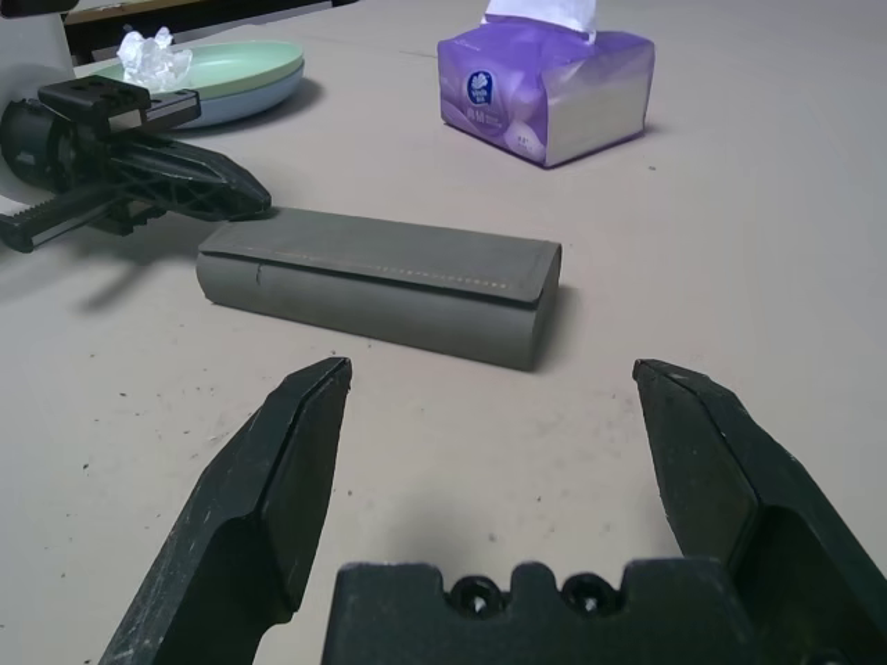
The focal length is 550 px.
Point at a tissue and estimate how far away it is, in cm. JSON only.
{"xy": [155, 68], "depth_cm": 43.5}
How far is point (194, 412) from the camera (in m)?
0.20
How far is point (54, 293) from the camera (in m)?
0.26
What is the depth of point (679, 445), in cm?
10.3
